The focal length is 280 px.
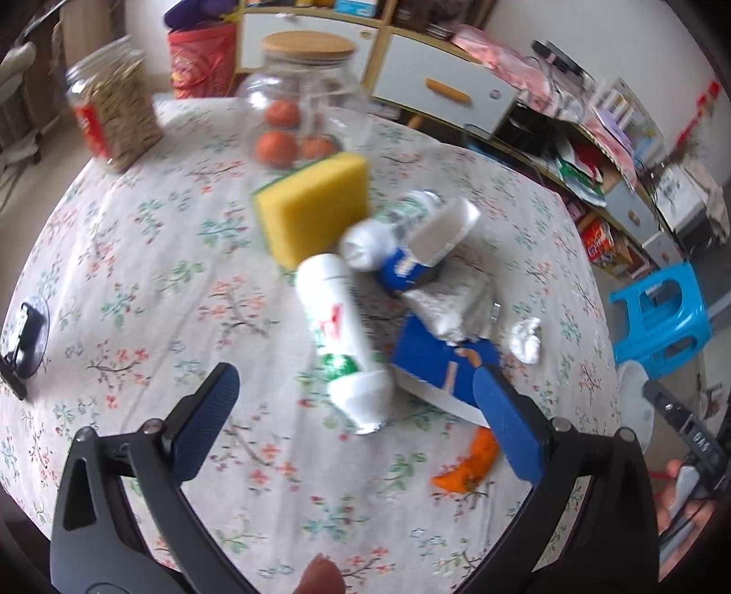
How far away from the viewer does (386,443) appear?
169 millimetres

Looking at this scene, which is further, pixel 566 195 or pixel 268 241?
pixel 566 195

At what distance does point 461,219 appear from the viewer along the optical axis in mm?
203

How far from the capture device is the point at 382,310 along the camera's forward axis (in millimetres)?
214

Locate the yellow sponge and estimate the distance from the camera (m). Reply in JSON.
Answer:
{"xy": [315, 208], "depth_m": 0.178}

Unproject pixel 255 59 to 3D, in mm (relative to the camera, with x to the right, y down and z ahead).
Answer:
(-274, -631, 548)

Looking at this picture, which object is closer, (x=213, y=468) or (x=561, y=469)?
(x=561, y=469)

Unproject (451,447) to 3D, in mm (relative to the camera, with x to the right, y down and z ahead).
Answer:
(72, 119, 177)

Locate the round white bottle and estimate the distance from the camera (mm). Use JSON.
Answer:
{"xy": [340, 338], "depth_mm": 159}

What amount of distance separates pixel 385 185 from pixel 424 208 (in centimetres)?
6.9

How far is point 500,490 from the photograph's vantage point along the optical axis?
164mm

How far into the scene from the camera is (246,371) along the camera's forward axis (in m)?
0.168

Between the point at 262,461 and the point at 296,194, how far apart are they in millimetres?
168

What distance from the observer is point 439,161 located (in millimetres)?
324

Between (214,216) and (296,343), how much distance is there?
13.0 centimetres

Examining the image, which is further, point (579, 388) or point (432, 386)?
point (579, 388)

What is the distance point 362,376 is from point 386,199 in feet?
0.593

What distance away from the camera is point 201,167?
9.25 inches

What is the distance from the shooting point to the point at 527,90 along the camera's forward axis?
1.639 feet
